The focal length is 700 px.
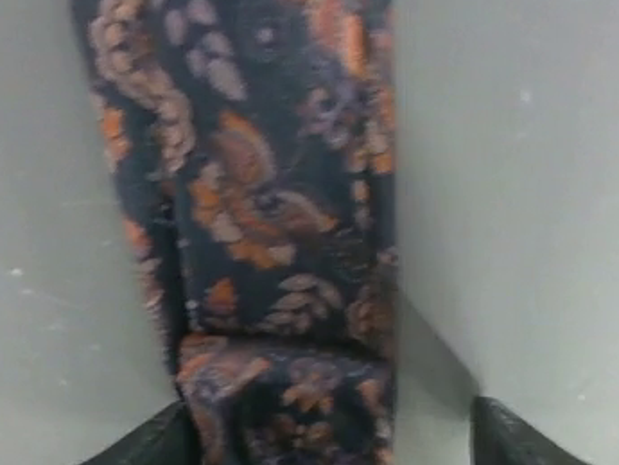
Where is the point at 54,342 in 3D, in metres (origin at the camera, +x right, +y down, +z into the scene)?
(-0.051, 0.022, 0.140)

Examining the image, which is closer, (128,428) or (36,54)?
(36,54)

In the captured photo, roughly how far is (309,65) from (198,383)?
6.0cm

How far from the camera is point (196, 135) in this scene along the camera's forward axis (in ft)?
0.393

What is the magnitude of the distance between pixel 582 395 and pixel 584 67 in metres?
0.068

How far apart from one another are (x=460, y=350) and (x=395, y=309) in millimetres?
17

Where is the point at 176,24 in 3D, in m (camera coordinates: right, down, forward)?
(-0.020, -0.032, 0.113)

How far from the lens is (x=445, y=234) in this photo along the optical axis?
127 millimetres

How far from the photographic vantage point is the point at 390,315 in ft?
0.440

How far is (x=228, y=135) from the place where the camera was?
120mm

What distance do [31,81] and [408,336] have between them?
0.265 ft

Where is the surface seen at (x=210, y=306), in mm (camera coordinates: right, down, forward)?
(-19, 14, 133)

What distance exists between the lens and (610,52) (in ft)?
0.370

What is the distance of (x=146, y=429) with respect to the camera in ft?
0.367

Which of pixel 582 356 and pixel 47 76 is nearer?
pixel 47 76

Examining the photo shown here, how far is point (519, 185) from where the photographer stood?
4.83 inches

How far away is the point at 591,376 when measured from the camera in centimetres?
14.1

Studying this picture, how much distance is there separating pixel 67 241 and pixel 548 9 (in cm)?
9.1

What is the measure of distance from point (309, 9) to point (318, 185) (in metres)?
0.028

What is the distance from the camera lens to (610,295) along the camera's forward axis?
0.434 ft
